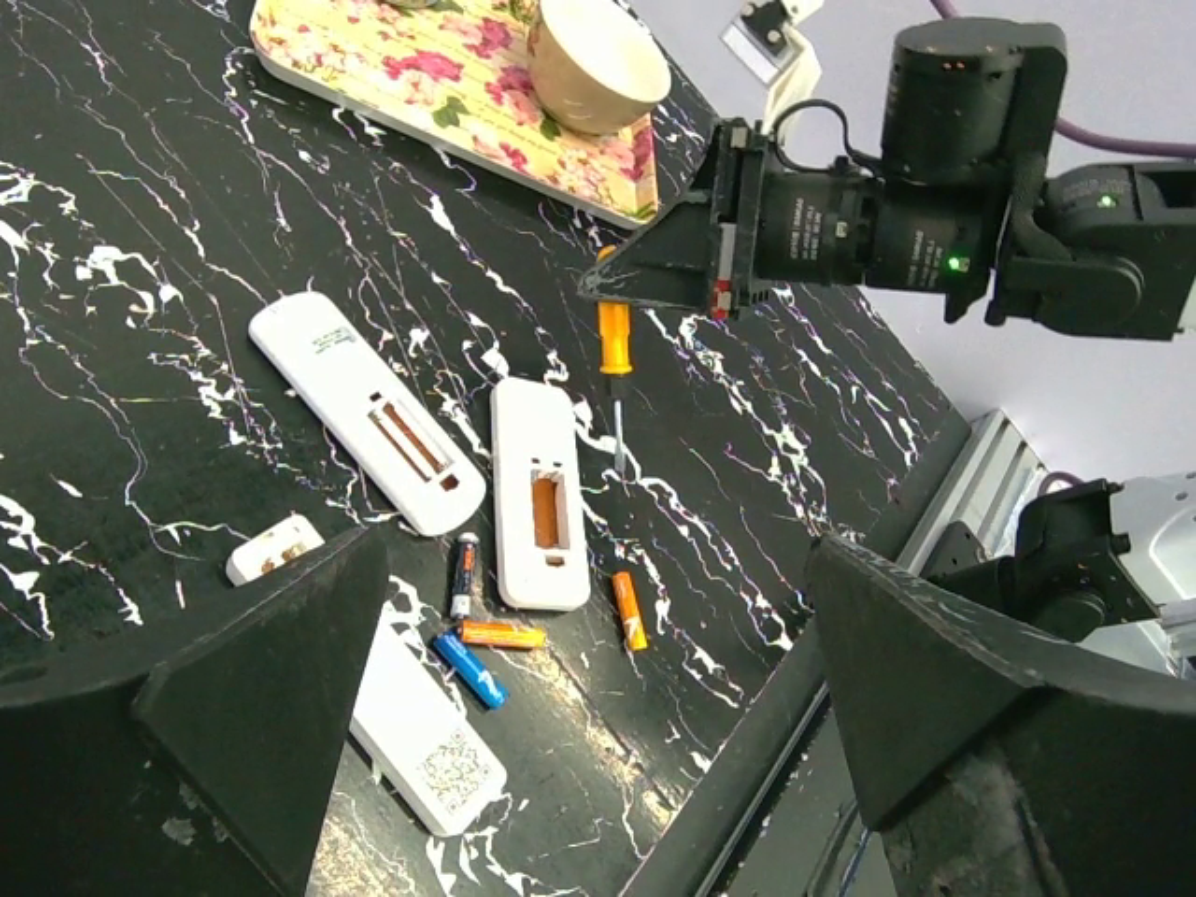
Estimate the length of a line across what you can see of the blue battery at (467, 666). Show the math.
Physical size ≈ 4.3 cm
Edge pixels: (440, 636), (502, 704)
Size in the image = √((502 - 440)² + (704 - 636)²) = 92 px
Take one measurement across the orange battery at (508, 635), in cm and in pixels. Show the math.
Physical size ≈ 4.3 cm
Edge pixels: (460, 632), (544, 638)
Size in the image = √((544 - 460)² + (638 - 632)²) = 84 px
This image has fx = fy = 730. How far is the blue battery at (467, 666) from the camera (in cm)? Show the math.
Distance = focal length × physical size / size in the image = 730 × 4.3 / 92 = 34.1 cm
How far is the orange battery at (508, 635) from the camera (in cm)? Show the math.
Distance = focal length × physical size / size in the image = 730 × 4.3 / 84 = 37.4 cm
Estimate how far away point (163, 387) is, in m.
0.329
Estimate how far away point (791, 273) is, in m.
0.379
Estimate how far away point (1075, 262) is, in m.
0.310
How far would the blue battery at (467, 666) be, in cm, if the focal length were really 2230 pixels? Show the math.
Distance = focal length × physical size / size in the image = 2230 × 4.3 / 92 = 104.2 cm
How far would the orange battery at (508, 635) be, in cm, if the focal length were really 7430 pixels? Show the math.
Distance = focal length × physical size / size in the image = 7430 × 4.3 / 84 = 380.3 cm
